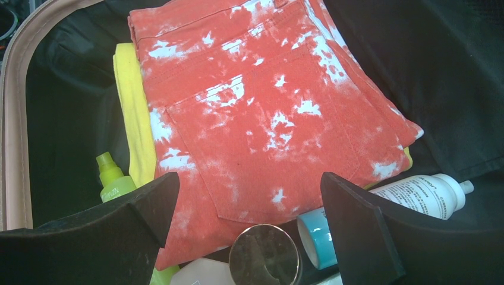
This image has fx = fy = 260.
If the gripper's fingertips are the origin and the axes are the camera's (x right, y down, z forward), what are the white bottle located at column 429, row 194's coordinates in centimetres? (14.5, 2.1, 5.7)
